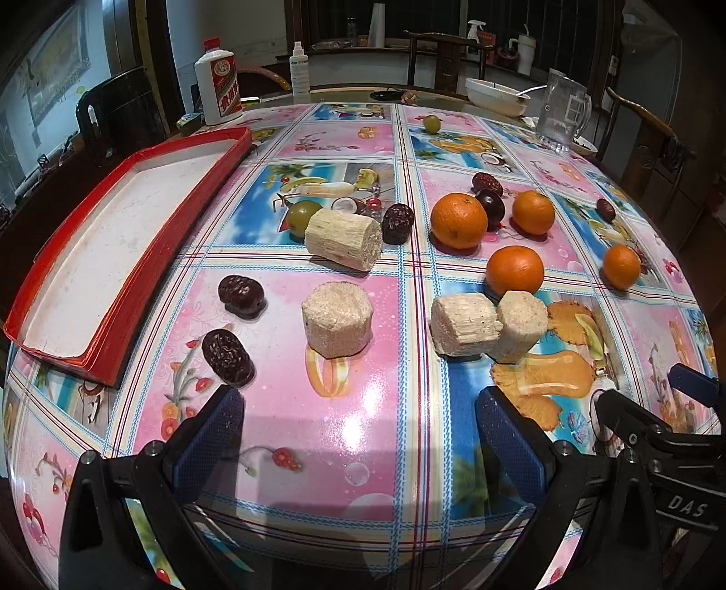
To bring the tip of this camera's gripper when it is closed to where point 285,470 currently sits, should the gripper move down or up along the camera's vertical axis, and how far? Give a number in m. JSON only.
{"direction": "down", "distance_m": 0.030}

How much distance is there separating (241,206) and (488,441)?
0.739 ft

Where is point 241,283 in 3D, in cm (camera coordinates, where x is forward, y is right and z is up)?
(13.0, -5.9, 1.1)

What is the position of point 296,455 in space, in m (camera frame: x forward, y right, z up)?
(0.098, -0.025, -0.059)

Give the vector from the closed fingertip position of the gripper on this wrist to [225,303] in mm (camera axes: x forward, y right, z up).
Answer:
(0, -68, 36)

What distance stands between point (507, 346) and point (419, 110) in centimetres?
45.5

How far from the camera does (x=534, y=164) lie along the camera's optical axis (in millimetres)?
278

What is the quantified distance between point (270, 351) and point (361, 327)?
0.151 feet

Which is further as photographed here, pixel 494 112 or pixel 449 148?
pixel 494 112

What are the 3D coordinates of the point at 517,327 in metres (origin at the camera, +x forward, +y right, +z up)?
(0.105, 0.066, -0.009)

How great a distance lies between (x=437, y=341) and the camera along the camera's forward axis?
0.409ft

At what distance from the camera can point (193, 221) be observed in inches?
7.14

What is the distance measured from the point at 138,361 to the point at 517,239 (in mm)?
260

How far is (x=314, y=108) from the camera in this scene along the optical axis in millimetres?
395

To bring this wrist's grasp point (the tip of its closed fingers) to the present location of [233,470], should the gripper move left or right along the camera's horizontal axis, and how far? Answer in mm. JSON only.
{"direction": "left", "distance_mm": 52}

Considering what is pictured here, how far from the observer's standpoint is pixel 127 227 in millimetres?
190

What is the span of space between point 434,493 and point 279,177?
25.5 cm

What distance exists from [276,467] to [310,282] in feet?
0.316

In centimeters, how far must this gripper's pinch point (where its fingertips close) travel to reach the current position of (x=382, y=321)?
3.0

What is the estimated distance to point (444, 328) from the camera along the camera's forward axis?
11.5 centimetres

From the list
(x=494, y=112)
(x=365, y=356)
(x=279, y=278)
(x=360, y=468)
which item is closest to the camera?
(x=360, y=468)

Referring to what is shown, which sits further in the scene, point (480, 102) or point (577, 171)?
point (480, 102)

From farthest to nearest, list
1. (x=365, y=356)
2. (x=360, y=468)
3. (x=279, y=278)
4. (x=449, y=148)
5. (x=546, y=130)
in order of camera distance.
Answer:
(x=546, y=130)
(x=449, y=148)
(x=279, y=278)
(x=365, y=356)
(x=360, y=468)

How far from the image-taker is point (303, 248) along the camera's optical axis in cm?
16.8

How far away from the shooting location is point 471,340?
10.8 cm

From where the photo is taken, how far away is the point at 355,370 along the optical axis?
0.399ft
